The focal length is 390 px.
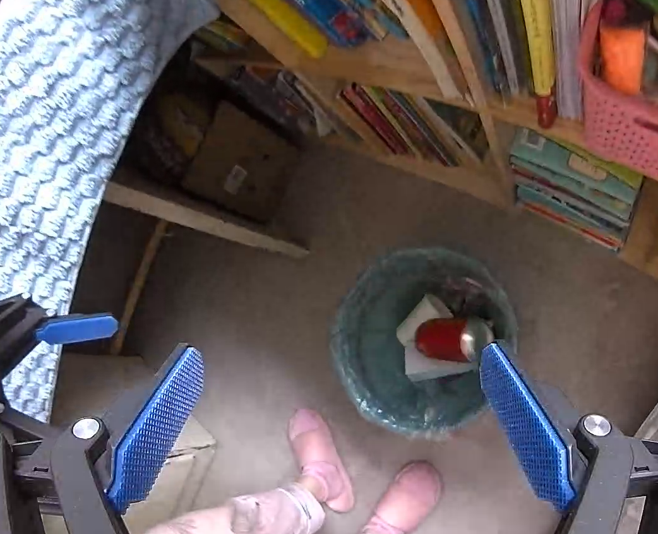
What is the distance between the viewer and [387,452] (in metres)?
0.72

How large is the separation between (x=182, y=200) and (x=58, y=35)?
43.5cm

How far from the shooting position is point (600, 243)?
559 millimetres

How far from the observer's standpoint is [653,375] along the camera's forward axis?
0.49 meters

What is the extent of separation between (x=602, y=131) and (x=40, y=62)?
48.1cm

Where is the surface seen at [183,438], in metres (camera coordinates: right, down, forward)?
(-0.373, 0.442, 0.876)

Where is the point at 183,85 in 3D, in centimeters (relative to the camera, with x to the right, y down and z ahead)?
(-30.4, -37.0, 69.8)

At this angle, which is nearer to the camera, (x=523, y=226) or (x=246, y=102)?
(x=523, y=226)

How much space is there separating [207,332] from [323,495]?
1.711 ft

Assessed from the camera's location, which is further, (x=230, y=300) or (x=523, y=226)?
(x=230, y=300)

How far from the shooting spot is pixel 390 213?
2.635 ft

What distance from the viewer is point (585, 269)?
59.0 cm

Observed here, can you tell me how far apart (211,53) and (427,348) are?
0.64m

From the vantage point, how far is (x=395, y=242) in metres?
0.79

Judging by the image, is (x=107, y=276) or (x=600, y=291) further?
(x=107, y=276)

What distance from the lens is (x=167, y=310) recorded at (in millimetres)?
1099

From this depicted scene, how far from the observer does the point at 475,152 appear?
691mm

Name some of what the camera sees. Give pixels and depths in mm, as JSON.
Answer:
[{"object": "teal bag", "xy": [364, 338], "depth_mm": 566}, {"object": "red drink can", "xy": [442, 338], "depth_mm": 569}, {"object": "knitted sleeve", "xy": [53, 98], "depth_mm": 250}]
